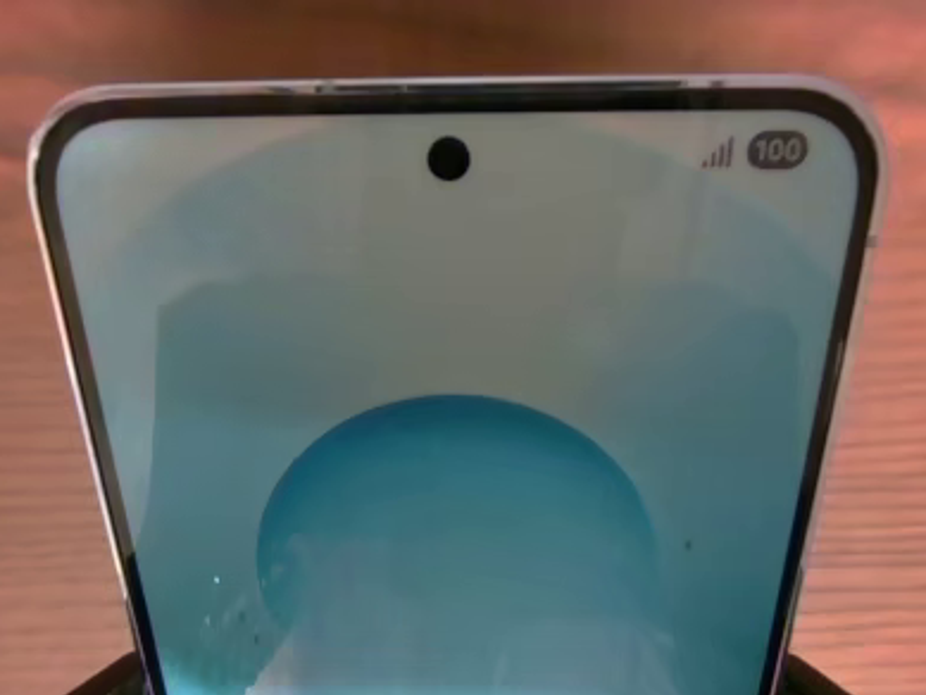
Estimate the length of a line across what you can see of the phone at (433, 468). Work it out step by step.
Real size ≈ 7.3 cm
Edges: (97, 472), (820, 465)
Size in pixels = √((820 - 97)² + (472 - 465)²) = 723 px
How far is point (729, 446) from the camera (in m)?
0.076
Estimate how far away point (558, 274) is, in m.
0.070
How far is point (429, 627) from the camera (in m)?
0.085
